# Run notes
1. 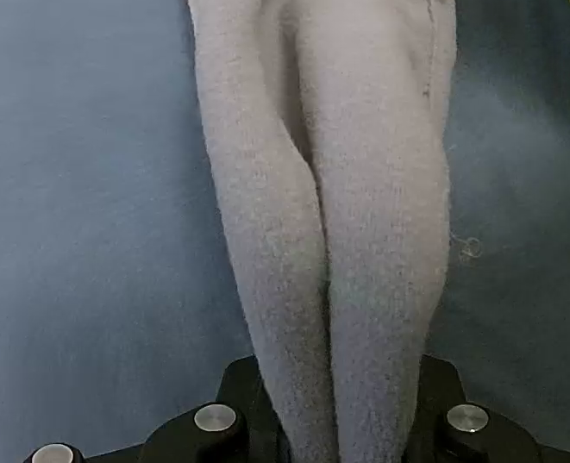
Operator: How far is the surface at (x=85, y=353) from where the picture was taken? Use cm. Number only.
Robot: 14.7
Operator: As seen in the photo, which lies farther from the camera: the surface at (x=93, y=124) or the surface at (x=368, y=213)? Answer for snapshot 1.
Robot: surface at (x=93, y=124)
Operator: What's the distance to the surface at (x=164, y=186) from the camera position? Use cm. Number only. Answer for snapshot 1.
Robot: 15.3
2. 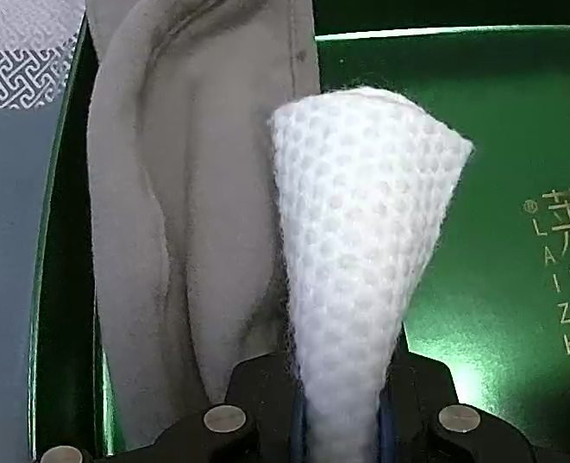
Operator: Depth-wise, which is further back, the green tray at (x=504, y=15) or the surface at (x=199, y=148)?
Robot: green tray at (x=504, y=15)
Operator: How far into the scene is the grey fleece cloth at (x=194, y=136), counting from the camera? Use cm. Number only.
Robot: 13.0
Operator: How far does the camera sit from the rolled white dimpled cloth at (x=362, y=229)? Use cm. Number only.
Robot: 9.4
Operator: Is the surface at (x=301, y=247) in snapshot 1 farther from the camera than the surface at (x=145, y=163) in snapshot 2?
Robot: No.
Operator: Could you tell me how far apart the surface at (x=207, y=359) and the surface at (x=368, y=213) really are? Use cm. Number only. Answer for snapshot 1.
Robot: 7.9
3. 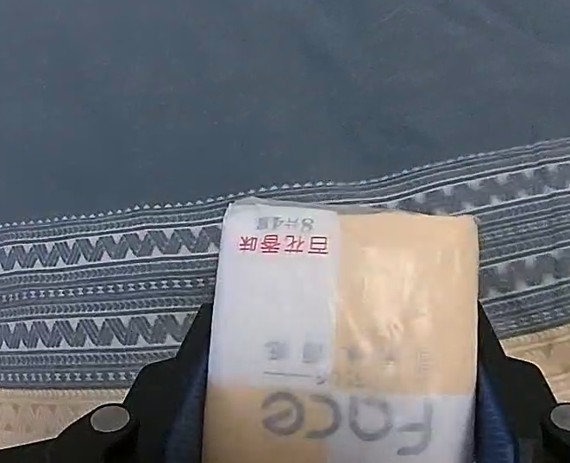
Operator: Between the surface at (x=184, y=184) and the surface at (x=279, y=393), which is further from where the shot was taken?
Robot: surface at (x=184, y=184)
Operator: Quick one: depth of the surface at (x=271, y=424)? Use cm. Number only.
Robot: 8.8
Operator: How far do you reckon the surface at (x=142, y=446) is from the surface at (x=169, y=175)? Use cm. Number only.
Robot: 9.4
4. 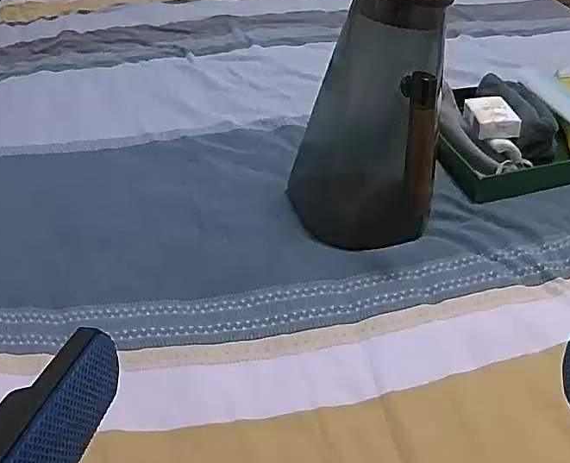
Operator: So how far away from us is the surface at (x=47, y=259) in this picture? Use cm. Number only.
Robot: 48.0
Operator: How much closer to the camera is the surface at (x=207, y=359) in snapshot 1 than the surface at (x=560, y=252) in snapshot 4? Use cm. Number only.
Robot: 31.9
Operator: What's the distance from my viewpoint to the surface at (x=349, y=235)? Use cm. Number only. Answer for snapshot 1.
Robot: 8.1
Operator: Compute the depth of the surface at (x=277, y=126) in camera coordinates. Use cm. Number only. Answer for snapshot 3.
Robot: 15.2
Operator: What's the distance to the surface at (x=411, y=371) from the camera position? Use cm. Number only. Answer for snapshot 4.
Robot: 37.5
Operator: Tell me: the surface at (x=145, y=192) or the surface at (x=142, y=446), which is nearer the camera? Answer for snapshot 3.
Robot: surface at (x=142, y=446)
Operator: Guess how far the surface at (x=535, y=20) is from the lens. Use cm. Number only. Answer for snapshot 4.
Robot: 107.7
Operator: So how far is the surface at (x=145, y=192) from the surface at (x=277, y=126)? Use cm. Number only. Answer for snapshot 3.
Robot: 4.3
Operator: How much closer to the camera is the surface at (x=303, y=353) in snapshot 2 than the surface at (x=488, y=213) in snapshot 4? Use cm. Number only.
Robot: 42.2
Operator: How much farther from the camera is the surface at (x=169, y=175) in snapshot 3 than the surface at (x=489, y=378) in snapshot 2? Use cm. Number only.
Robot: 2.3
